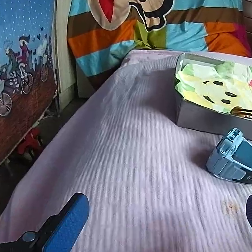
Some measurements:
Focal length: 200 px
<question>Please report the distance between the lens and the light blue watch located at [242, 167]. Give it in cm. Digits only.</question>
<answer>15.2</answer>
<question>Depth of the surface at [80, 186] from the viewer, in cm? Digits only.</question>
<answer>15.5</answer>
<question>Which one is farther, camera-wise: the surface at [88, 189] or the surface at [75, 250]?</question>
<answer>surface at [88, 189]</answer>
